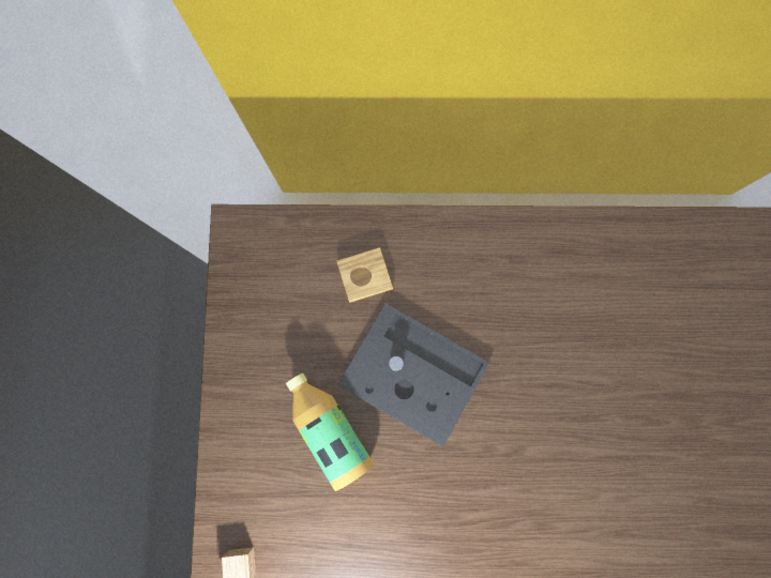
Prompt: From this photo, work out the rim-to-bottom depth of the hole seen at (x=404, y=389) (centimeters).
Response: ~1.1 centimeters

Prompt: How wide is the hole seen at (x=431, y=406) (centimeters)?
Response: ~1.6 centimeters

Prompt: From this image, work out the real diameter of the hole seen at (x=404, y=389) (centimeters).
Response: ~3.0 centimeters

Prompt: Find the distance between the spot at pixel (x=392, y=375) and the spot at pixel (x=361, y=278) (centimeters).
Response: ~16.2 centimeters

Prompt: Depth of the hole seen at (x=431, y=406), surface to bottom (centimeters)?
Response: ~0.7 centimeters

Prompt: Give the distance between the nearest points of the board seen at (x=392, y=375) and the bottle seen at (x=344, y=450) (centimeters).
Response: ~2.1 centimeters

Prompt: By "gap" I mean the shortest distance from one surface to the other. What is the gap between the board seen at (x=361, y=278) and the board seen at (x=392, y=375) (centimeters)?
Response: ~1.9 centimeters

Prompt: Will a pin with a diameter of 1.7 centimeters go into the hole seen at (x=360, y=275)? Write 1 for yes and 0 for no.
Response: 1

